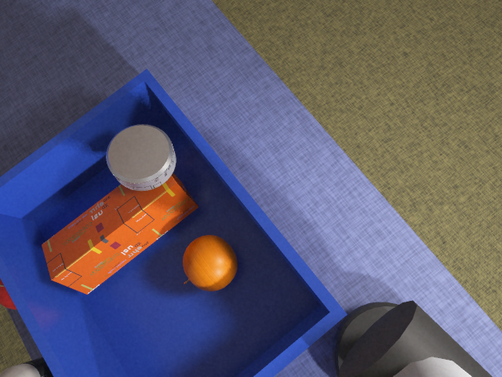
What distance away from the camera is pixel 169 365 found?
0.510m

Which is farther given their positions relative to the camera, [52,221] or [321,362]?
[52,221]

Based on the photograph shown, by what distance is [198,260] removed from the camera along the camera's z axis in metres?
0.466

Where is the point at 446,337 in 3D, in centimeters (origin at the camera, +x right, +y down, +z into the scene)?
(18.0, 13.7, 33.5)

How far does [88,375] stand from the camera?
0.440 metres

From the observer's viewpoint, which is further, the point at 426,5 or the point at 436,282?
the point at 426,5

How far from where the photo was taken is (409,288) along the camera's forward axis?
1.659 feet

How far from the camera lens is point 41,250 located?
1.778ft

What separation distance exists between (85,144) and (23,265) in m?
0.179

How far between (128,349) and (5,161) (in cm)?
38.0

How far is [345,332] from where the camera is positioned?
468 mm

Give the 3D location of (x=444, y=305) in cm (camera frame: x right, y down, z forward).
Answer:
(26.3, 16.0, 49.6)

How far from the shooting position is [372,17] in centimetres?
143.7

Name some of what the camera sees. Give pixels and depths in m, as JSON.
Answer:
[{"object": "box", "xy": [114, 233], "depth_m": 0.478}]

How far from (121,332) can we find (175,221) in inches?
7.04

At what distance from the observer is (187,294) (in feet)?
1.742

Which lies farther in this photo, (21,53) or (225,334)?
(21,53)

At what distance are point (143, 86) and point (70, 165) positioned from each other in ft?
0.524
